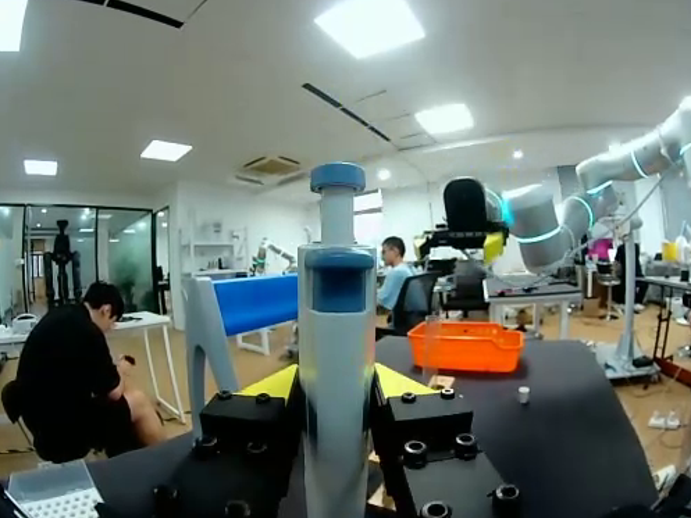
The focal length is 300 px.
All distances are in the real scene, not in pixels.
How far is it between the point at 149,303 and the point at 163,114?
417.3 centimetres

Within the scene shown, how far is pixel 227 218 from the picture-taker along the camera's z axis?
5061 mm

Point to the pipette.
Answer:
(334, 300)

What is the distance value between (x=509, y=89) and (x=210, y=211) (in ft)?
15.930

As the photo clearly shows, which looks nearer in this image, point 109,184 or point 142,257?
point 109,184

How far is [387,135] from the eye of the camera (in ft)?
11.722

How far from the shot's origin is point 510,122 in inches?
119.83

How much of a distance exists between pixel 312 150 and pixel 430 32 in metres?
2.583

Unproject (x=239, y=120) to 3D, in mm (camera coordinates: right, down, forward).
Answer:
(-1142, -1523, 2823)

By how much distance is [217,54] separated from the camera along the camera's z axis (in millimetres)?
1693

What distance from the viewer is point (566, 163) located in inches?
158.05

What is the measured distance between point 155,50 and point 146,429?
242.1 centimetres

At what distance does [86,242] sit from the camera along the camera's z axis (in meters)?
3.846

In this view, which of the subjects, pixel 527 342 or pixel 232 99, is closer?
pixel 527 342

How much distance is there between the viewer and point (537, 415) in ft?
1.237

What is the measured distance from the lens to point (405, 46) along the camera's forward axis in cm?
182.8

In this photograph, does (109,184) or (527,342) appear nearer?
(527,342)

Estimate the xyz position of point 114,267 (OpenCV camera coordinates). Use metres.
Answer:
(-4.386, 0.169, 4.370)
